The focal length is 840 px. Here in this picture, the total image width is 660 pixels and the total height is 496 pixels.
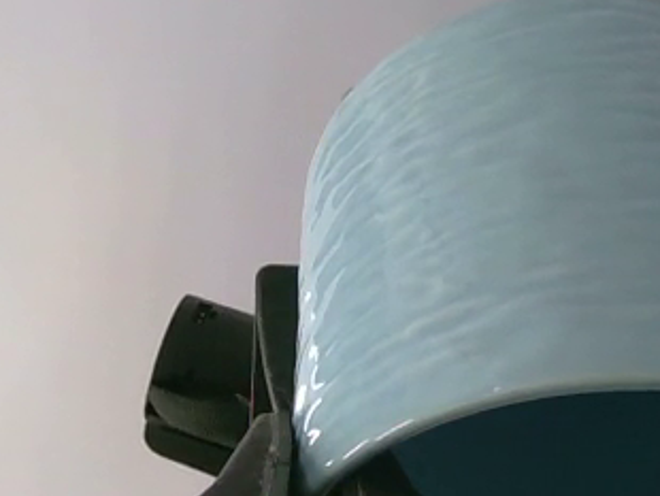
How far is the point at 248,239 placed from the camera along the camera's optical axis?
86.8 centimetres

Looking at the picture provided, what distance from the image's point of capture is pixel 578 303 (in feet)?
0.322

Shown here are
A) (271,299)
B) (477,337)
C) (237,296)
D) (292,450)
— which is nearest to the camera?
(477,337)

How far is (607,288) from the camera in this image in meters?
0.099

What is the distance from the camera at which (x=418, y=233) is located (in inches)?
4.61

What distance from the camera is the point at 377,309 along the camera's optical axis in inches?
4.47

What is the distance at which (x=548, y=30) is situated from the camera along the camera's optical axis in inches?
5.20

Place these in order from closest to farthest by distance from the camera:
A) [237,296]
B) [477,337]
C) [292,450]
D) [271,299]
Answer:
[477,337] → [292,450] → [271,299] → [237,296]

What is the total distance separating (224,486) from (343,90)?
0.783 m

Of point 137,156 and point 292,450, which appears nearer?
point 292,450

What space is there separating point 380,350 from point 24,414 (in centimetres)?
86.1

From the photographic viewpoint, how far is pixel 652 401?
6.05 inches

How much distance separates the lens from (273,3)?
87.0 centimetres

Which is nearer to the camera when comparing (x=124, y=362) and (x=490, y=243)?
(x=490, y=243)

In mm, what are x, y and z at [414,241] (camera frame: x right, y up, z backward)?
(12, 1, -117)

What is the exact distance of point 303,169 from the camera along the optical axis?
86.7 centimetres

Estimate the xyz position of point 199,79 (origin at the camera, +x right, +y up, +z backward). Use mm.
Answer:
(-134, 170, -874)

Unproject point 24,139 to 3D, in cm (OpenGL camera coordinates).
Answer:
(-31.9, 11.2, -88.5)

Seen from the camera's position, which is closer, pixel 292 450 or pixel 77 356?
pixel 292 450

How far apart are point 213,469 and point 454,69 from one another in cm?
26.0

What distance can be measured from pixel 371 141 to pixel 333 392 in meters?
0.045

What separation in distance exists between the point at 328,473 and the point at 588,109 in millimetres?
62
